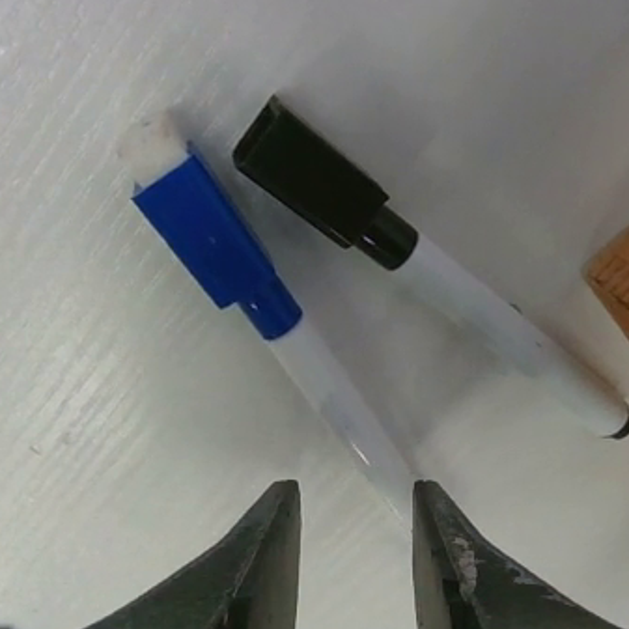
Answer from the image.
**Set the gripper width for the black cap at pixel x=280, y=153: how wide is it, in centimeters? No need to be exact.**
1 centimeter, roughly.

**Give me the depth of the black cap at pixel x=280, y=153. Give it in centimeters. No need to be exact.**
The camera is 11 centimeters from the black cap at pixel x=280, y=153.

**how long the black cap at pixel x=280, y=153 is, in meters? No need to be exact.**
0.03 meters end to end.

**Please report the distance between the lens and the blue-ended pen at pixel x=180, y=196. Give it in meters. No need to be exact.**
It's about 0.11 meters away.

